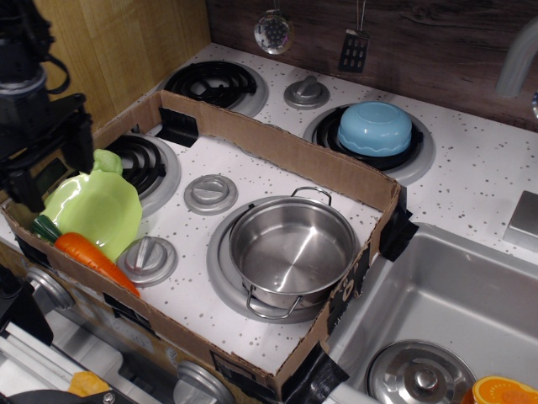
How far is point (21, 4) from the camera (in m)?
0.313
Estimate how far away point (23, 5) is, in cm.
31.6
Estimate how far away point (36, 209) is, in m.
0.412
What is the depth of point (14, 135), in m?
0.385
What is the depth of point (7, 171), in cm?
37.8
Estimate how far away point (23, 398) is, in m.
0.271
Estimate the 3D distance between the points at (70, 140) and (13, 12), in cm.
13.6
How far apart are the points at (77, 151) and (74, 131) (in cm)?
2.4
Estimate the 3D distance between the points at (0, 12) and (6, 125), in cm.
10.9
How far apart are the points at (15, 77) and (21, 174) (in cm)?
7.3
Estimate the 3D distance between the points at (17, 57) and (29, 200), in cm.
11.5
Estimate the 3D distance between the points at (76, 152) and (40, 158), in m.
0.038
